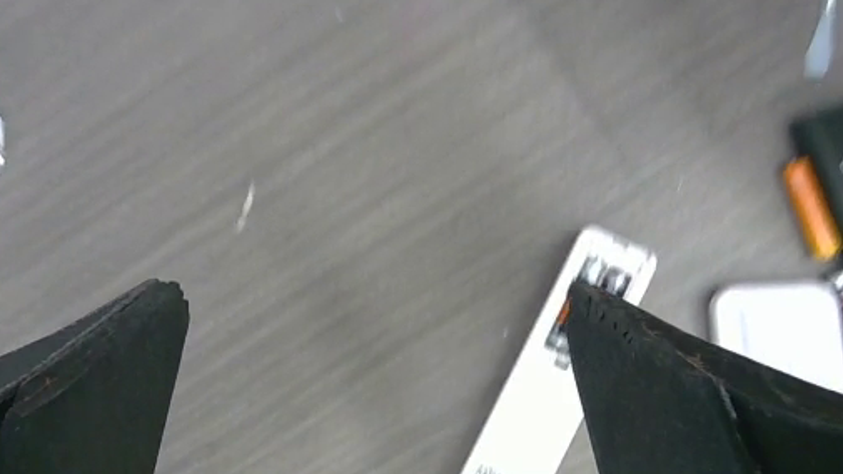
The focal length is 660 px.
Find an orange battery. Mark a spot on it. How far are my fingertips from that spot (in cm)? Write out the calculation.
Where the fingertips would meet: at (375, 301), depth ≈ 14.9 cm
Orange battery: at (820, 232), depth ≈ 28.2 cm
Forward = object depth - fingertip depth = 28.2 - 14.9 = 13.3 cm
Right of the fingertips ≈ 19.0 cm
Down from the fingertips ≈ -1.3 cm
Straight-line distance = √(forward² + right² + down²) = √(13.3² + 19.0² + (-1.3)²) = 23.2 cm
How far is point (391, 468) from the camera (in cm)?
31.1
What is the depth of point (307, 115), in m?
0.341
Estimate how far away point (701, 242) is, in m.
0.298
